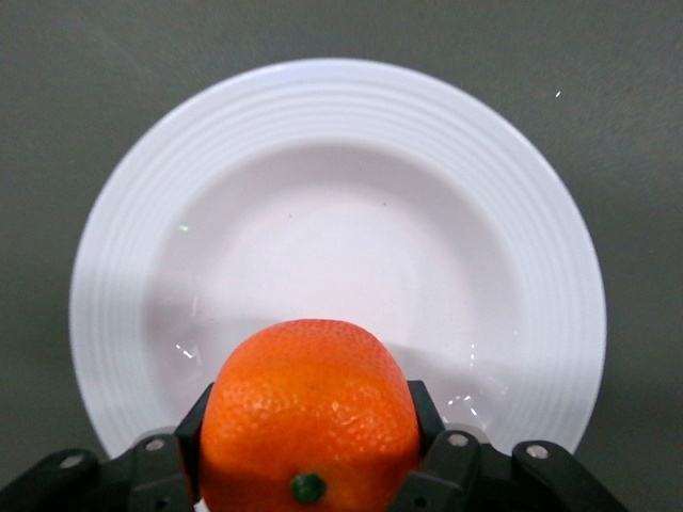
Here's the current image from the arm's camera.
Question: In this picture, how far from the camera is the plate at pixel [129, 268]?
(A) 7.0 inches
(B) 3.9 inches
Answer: A

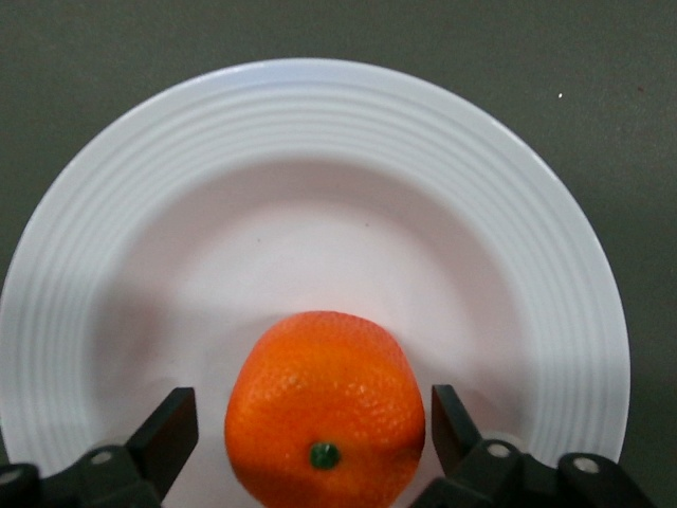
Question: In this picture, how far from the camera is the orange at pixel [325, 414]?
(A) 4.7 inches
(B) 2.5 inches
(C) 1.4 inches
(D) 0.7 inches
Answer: A

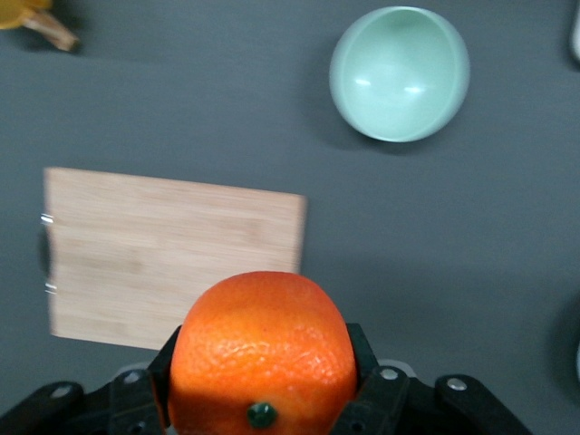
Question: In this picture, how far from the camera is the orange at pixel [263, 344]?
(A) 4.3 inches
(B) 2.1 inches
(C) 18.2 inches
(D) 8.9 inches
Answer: A

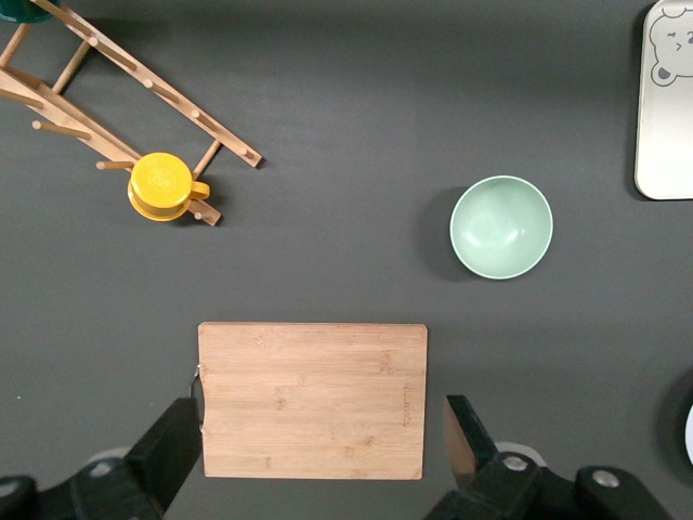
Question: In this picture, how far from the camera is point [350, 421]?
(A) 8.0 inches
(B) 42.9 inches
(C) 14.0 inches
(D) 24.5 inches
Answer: D

